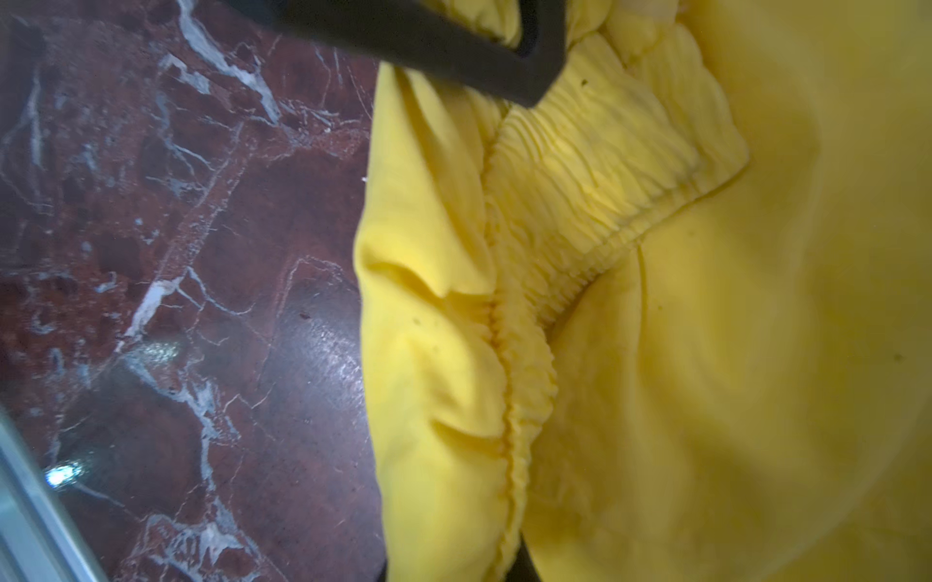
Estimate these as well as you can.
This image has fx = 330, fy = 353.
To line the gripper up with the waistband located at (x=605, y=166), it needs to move 45 mm right.
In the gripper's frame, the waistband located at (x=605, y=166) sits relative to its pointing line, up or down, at 75 mm up.
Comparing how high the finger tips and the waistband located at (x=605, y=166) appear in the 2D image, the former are lower.
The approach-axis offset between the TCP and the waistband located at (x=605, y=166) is 44 mm.
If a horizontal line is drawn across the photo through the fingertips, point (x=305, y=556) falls below it.
